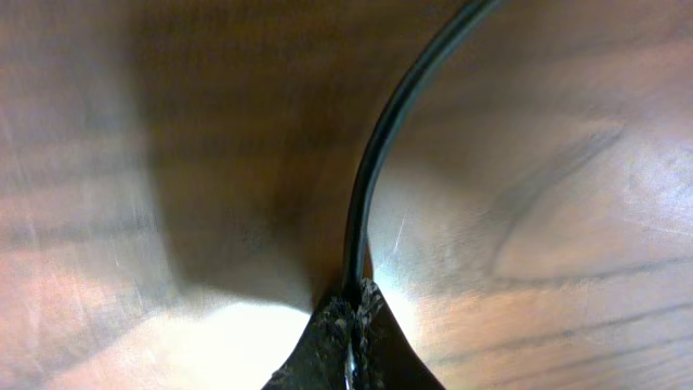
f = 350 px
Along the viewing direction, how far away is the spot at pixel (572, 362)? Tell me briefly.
The spot at pixel (572, 362) has a depth from the camera of 0.122 m.
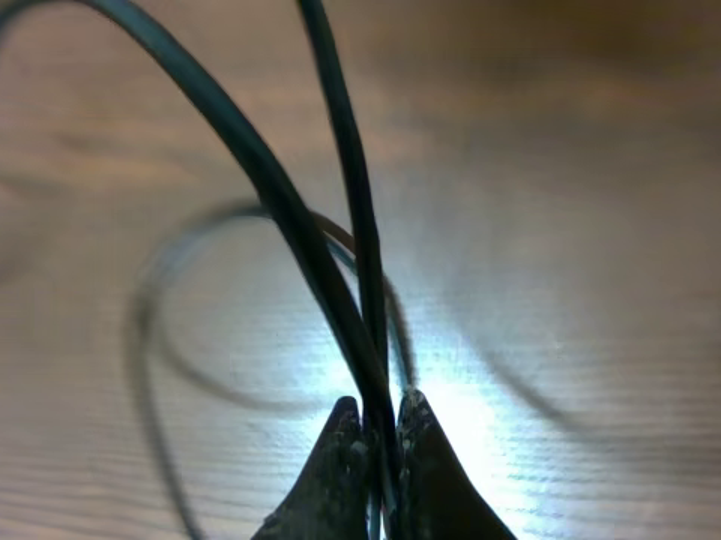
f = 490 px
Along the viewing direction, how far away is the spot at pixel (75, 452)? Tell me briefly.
The spot at pixel (75, 452) has a depth from the camera of 0.252 m.
